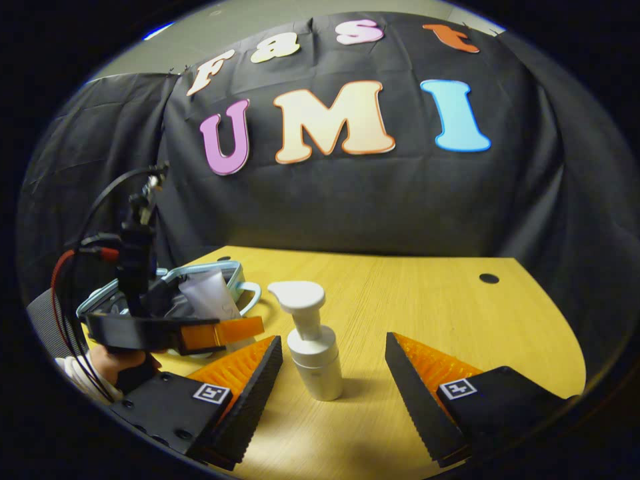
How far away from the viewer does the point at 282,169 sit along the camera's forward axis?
66.2 cm

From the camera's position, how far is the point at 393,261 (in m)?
0.612

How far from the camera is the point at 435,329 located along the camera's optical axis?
1.016 ft

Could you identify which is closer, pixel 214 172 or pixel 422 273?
pixel 422 273

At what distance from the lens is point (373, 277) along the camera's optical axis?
53.6 cm

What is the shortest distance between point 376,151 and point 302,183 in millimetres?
255

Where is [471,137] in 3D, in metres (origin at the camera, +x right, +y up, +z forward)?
(0.435, 0.348, 0.441)

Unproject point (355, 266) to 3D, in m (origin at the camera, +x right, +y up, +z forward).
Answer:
(0.101, -0.087, 0.612)

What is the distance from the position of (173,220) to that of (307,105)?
901 mm

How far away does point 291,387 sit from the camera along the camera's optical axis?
0.233 m

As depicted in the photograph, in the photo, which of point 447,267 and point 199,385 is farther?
point 447,267

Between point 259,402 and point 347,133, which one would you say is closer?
point 259,402

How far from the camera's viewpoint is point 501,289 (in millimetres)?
360

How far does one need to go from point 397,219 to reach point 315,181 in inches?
11.13

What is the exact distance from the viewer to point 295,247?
76.6cm

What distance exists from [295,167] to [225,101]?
52.2 cm

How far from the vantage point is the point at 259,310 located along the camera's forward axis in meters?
0.441

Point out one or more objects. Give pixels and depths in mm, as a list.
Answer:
- white pump bottle (313,347): 162 mm
- light wooden table (440,313): 347 mm
